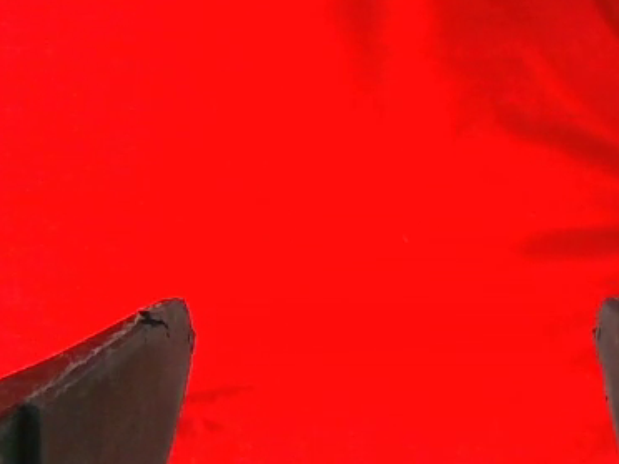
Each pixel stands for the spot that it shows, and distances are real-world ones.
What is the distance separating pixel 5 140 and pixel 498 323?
0.744 ft

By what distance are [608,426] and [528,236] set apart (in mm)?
81

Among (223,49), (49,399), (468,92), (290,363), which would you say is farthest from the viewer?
(290,363)

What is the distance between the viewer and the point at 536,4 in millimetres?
226

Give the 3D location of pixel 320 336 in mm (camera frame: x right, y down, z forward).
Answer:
(5, 43, 301)

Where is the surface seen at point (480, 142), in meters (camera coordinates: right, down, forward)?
(0.060, -0.031, 0.247)

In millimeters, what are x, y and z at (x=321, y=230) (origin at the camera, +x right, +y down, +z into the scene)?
(6, -1, 284)

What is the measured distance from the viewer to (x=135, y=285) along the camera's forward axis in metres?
0.33

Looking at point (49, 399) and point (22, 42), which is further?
point (22, 42)

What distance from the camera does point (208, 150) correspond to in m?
0.29

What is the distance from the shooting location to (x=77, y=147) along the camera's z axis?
1.041 feet

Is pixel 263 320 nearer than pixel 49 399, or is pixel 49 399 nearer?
pixel 49 399

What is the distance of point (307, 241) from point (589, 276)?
0.358 ft

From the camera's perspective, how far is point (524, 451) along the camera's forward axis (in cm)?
28.0

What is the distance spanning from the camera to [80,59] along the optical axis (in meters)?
0.30

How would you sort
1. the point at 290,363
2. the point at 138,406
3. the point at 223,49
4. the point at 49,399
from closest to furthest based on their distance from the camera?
the point at 49,399 → the point at 138,406 → the point at 223,49 → the point at 290,363

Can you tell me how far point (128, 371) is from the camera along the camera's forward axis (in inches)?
4.71

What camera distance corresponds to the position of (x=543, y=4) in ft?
0.74

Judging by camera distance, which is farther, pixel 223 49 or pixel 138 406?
pixel 223 49

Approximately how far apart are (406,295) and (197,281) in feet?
0.31

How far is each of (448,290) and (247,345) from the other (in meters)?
0.10

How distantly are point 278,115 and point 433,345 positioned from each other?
0.11 meters

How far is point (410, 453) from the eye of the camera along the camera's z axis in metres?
0.30
